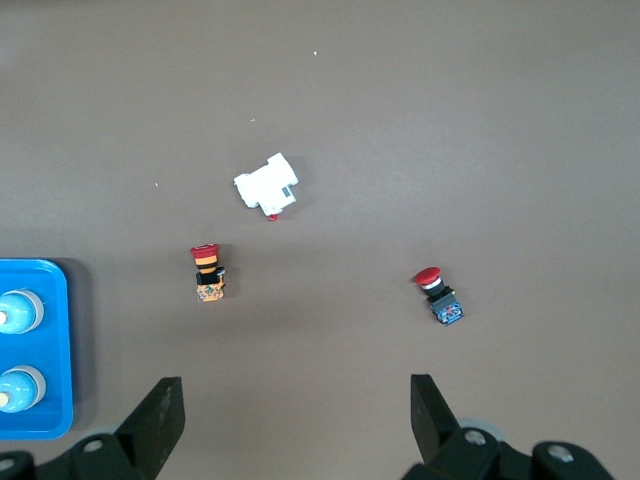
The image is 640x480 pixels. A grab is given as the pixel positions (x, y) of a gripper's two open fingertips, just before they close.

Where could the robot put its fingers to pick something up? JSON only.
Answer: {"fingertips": [[420, 304], [455, 284]]}

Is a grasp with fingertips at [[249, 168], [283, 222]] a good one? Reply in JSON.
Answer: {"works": true}

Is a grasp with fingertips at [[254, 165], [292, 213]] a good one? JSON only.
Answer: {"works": true}

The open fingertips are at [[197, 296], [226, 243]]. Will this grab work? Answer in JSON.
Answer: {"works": true}

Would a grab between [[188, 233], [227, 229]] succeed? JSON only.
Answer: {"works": false, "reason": "misses"}

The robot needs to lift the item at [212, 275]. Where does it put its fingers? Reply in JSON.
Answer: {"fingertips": [[193, 273], [232, 269]]}

